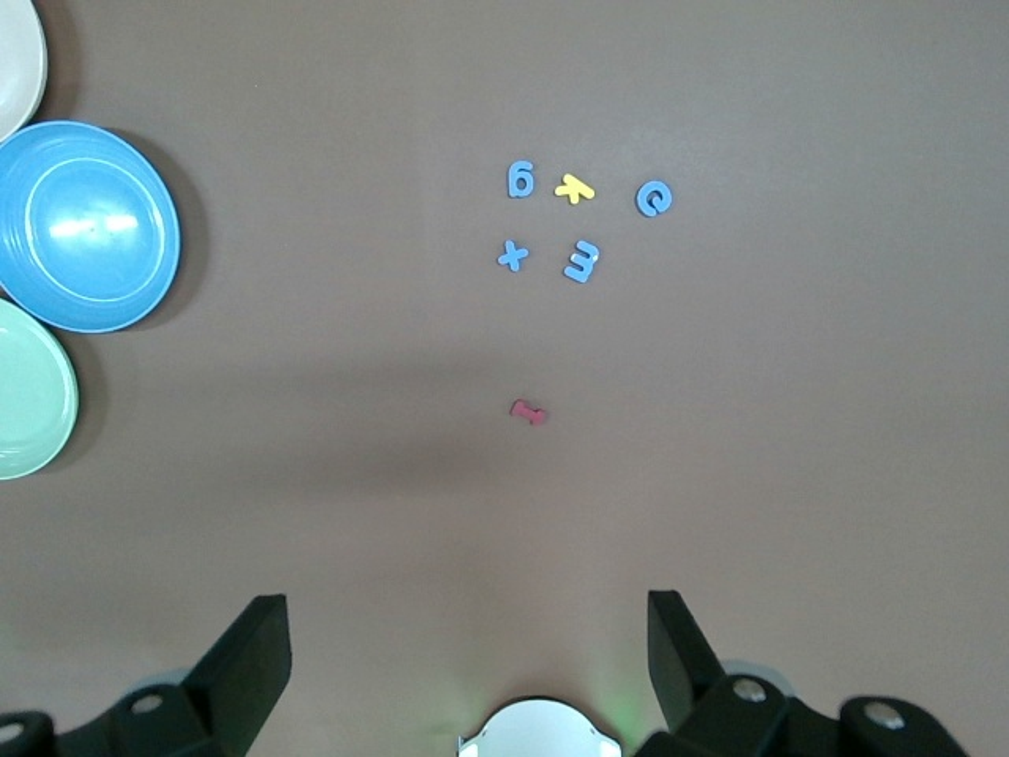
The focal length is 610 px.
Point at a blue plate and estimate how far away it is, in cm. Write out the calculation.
Location: (89, 220)
Opposite edges: (89, 125), (89, 331)
Apparent span = 331 - 125 = 206 px
Real span ≈ 19.6 cm
Depth = focal length · real span / apparent span = 610 · 19.6 / 206 = 58.0 cm
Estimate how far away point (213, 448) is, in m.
0.65
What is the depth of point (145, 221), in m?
0.60
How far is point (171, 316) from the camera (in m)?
0.62
